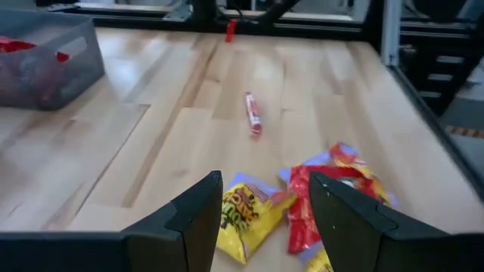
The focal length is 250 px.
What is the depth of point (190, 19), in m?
0.527
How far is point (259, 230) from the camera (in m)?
0.192
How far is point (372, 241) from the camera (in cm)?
6.1
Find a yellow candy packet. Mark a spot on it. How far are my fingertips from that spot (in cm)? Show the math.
Where the fingertips would meet: pixel (266, 181), depth ~ 11.0 cm
Yellow candy packet: pixel (255, 202), depth ~ 20.1 cm
Forward = object depth - fingertip depth = 20.1 - 11.0 = 9.1 cm
Right of the fingertips ~ 0.0 cm
Down from the fingertips ~ 3.4 cm
Straight-line distance = sqrt(forward**2 + right**2 + down**2) = sqrt(9.1**2 + 0.0**2 + 3.4**2) = 9.7 cm
